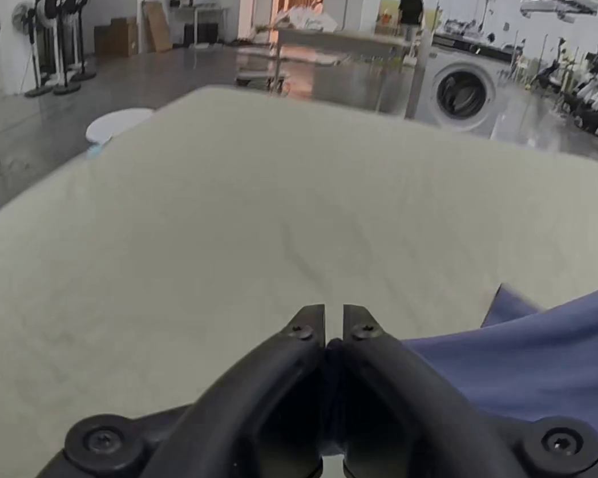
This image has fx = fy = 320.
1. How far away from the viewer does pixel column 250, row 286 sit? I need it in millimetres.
Approx. 395 mm.
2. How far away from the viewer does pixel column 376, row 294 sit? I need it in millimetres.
Approx. 401 mm.
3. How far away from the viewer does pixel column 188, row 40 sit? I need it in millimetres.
Approx. 4885 mm.
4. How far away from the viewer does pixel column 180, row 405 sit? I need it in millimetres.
Approx. 275 mm.
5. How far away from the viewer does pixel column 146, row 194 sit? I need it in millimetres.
Approx. 510 mm.
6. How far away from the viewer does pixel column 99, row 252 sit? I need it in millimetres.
Approx. 399 mm.
